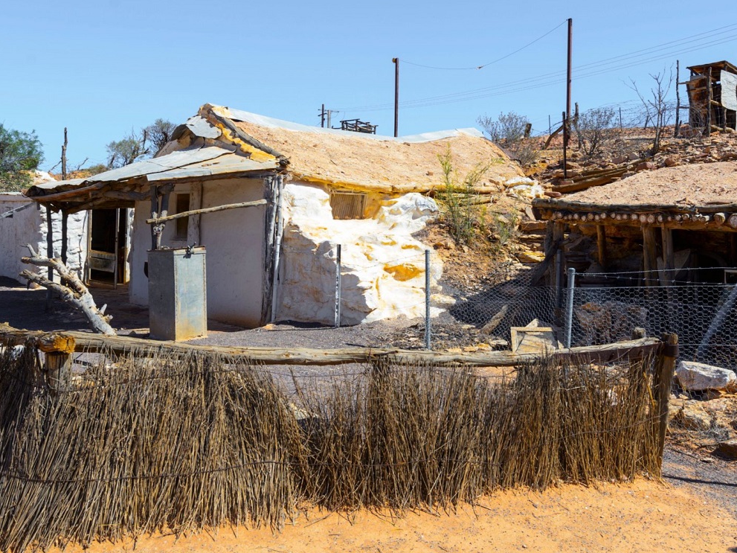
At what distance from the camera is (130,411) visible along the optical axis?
13.6 ft

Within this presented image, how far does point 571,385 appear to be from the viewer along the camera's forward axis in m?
4.94

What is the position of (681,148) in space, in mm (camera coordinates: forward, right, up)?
(16560, 7284, 2975)

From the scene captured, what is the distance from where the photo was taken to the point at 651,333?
876cm

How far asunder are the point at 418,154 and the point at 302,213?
4944mm

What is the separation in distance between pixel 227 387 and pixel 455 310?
703 centimetres

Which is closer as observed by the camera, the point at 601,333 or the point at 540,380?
the point at 540,380

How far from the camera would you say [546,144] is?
70.0ft

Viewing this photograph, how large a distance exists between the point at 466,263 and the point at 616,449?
7.27 m

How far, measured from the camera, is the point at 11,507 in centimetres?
397

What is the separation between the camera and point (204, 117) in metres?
13.8

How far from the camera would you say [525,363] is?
484 cm

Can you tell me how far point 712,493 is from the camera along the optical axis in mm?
4870

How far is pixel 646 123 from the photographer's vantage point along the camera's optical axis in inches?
815

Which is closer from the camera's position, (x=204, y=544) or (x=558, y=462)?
(x=204, y=544)

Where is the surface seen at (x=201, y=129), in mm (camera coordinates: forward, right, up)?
(13387, -2993, 2662)

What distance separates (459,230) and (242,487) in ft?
29.3

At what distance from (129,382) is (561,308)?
290 inches

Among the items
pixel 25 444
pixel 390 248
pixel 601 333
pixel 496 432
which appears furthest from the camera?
pixel 390 248

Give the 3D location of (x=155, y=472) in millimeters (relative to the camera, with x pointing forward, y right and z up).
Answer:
(4123, -1175, -1086)

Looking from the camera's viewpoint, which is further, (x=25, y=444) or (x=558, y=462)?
(x=558, y=462)

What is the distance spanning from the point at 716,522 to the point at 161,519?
3321 mm

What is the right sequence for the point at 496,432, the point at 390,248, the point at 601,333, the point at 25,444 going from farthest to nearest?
1. the point at 390,248
2. the point at 601,333
3. the point at 496,432
4. the point at 25,444
